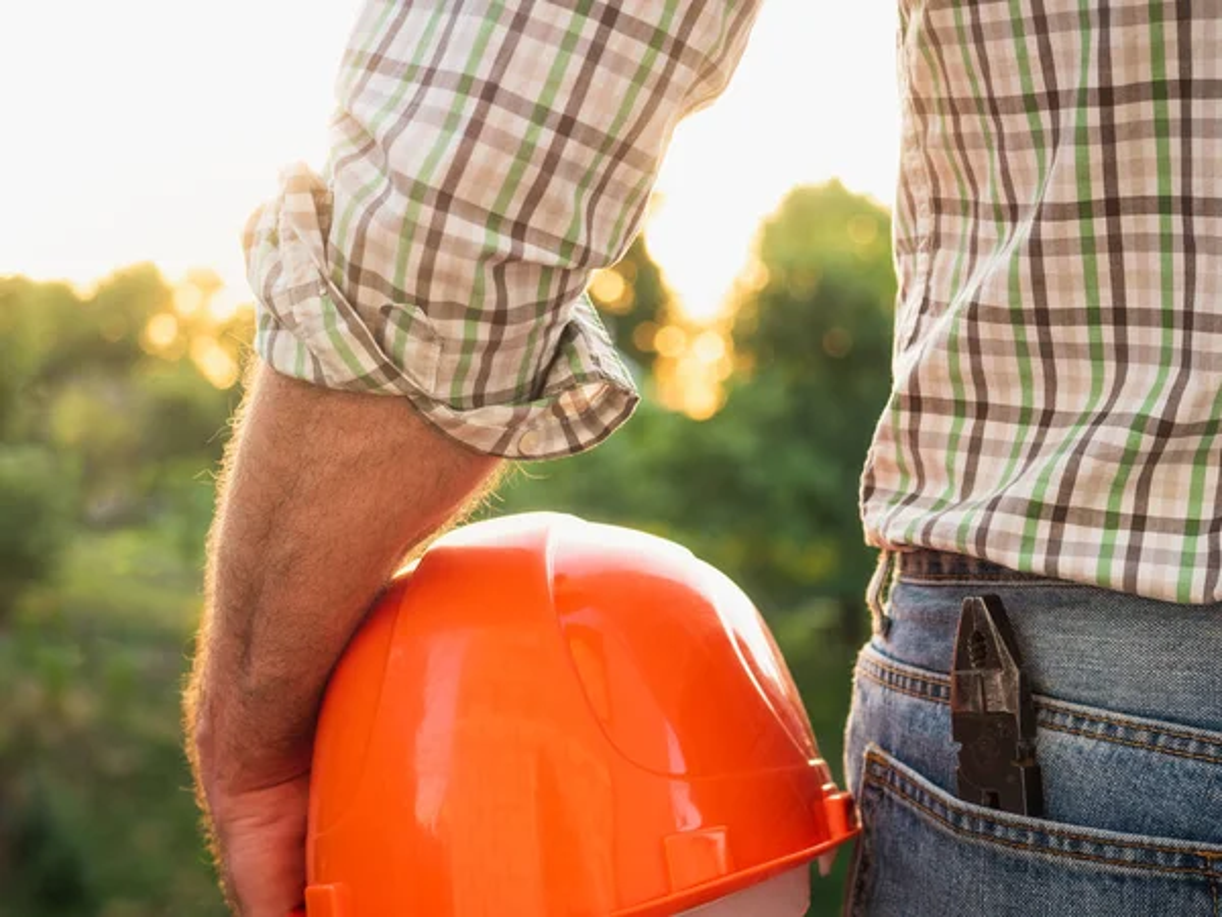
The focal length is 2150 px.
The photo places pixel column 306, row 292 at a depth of 33.2 inches.
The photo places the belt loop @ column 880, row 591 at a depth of 37.9 inches.
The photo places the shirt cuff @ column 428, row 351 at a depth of 32.9 inches.
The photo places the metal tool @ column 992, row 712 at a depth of 33.3 inches.
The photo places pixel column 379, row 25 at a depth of 32.8 inches.
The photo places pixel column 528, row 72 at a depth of 31.4 inches.
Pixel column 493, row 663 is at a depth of 37.8 inches.
